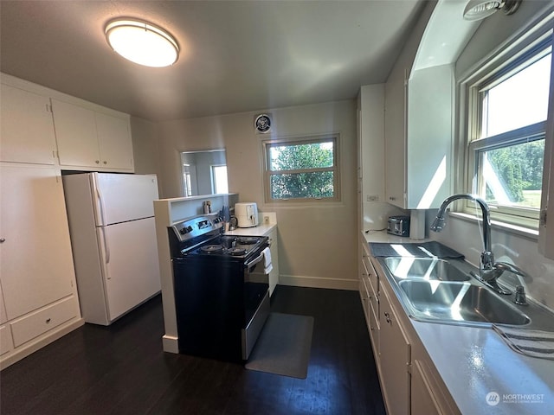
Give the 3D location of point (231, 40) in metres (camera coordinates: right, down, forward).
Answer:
(-0.33, -1.21, 1.59)

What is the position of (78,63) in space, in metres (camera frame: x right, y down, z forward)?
(-1.62, -1.18, 1.80)

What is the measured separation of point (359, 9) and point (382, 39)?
0.40 m

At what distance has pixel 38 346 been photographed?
6.66 feet

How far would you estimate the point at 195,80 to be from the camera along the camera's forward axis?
2168 mm

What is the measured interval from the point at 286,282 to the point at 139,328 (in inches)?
72.3

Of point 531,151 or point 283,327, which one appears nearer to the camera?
point 531,151

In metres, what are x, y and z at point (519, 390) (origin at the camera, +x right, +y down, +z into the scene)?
(0.64, 0.48, 0.58)

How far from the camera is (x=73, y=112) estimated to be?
2371 millimetres

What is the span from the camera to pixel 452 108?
1.66 meters

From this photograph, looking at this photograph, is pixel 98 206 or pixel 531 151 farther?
pixel 98 206

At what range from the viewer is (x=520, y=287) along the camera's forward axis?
0.99m

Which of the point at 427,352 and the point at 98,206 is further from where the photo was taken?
the point at 98,206

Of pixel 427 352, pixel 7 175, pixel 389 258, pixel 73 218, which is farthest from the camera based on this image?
pixel 73 218

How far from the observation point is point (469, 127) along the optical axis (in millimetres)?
1571

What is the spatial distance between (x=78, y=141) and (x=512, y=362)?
11.8 feet

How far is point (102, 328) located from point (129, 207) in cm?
131

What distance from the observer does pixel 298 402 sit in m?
1.47

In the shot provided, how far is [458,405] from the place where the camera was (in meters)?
0.54

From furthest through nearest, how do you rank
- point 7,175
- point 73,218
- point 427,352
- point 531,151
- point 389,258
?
point 73,218
point 7,175
point 389,258
point 531,151
point 427,352

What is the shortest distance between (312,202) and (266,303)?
147 cm

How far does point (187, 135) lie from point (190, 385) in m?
3.12

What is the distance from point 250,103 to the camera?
111 inches
